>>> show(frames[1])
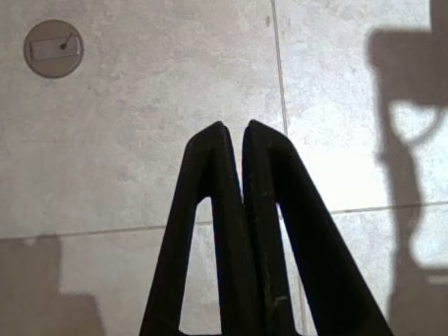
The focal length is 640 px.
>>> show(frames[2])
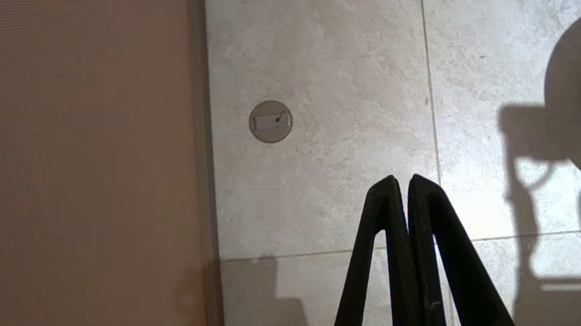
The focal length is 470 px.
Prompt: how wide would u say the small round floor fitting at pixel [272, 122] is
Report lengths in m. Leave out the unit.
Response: 0.060

